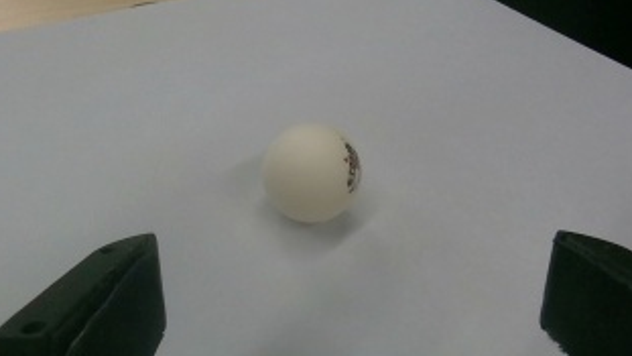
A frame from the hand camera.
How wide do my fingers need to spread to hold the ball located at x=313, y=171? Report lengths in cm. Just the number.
3.7

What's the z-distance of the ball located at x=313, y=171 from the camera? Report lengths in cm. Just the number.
16.2

